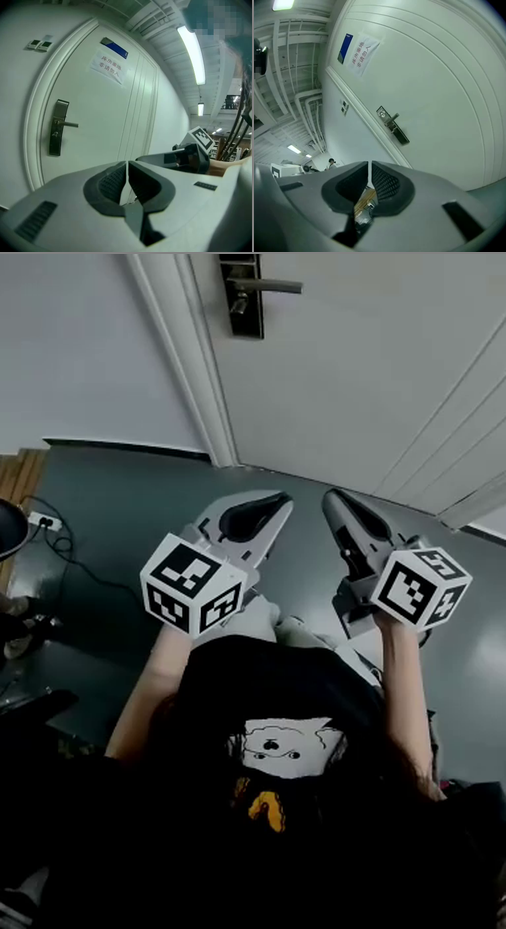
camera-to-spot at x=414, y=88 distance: 0.36 meters
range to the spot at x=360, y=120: 0.72 meters
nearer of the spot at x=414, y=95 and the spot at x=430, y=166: the spot at x=414, y=95
